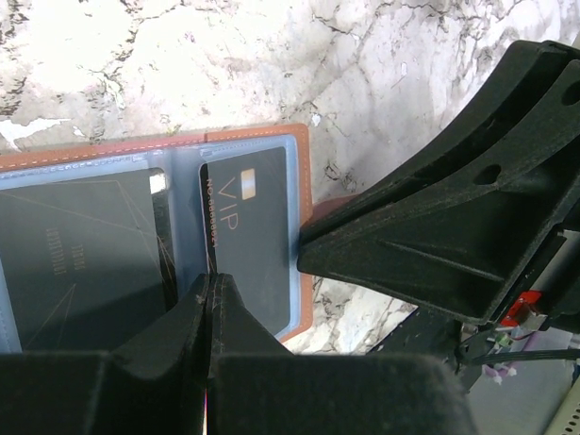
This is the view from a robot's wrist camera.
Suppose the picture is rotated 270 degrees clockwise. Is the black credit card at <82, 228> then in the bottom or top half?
bottom

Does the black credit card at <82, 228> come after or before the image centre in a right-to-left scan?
after

